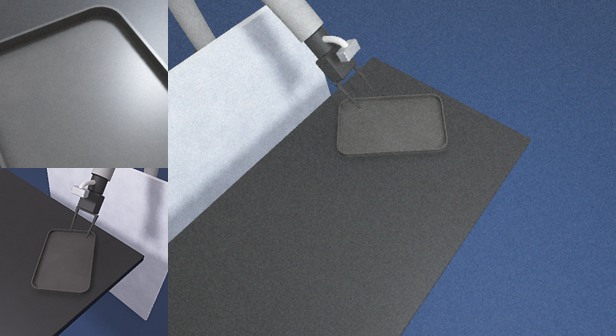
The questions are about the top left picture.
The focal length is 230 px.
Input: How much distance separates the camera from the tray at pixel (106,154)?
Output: 20.2cm
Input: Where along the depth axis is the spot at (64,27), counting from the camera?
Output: 29.6cm
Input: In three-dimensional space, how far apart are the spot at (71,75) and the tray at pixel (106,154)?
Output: 9.7cm
